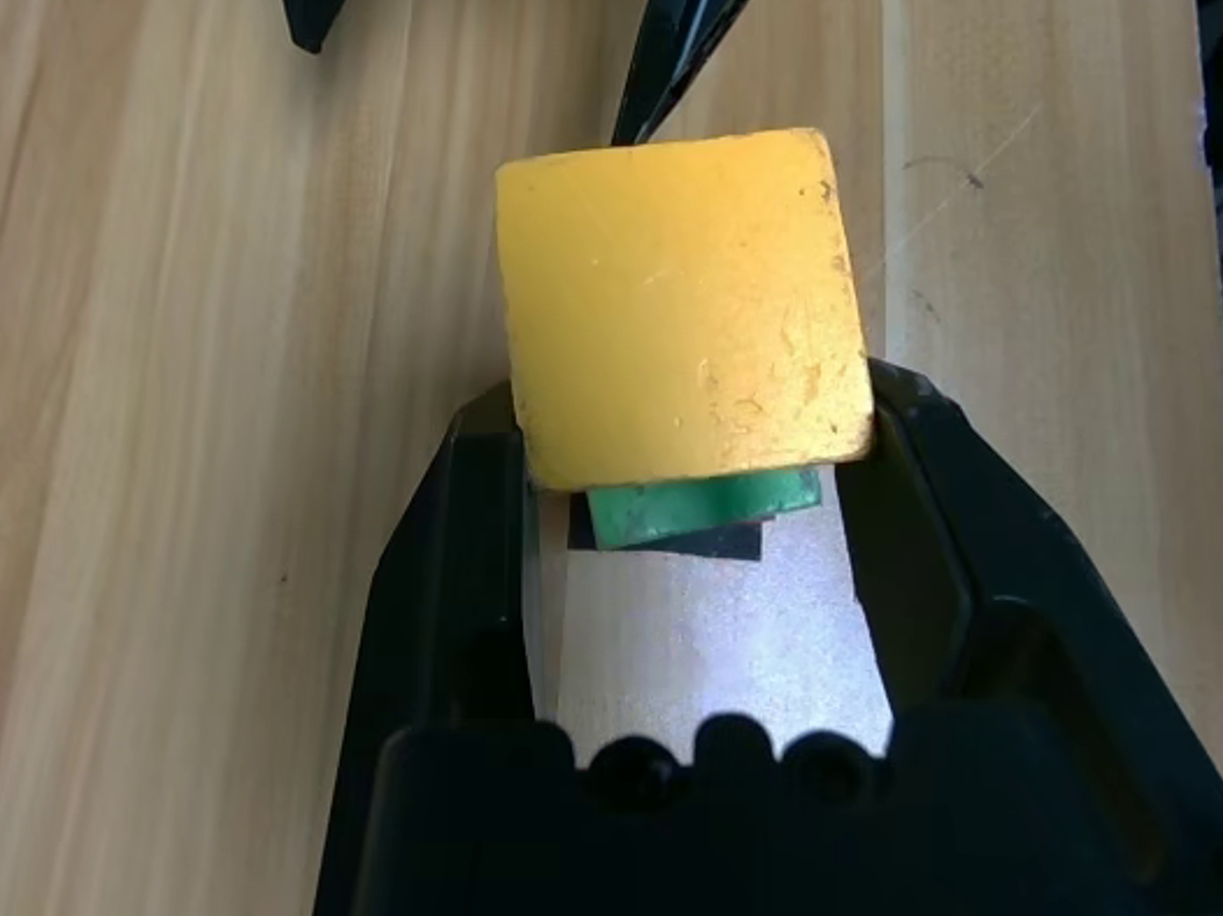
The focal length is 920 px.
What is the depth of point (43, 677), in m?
0.236
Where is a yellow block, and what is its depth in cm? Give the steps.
Location: (682, 298)
Edges: (511, 328), (855, 291)
Size in pixels = √((855 - 511)² + (328 - 291)²) = 346 px
Actual size ≈ 4.3 cm
Distance = focal length · actual size / size in pixels = 920 · 4.3 / 346 = 11.4 cm
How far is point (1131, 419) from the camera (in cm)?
24.5
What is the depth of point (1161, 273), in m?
0.252
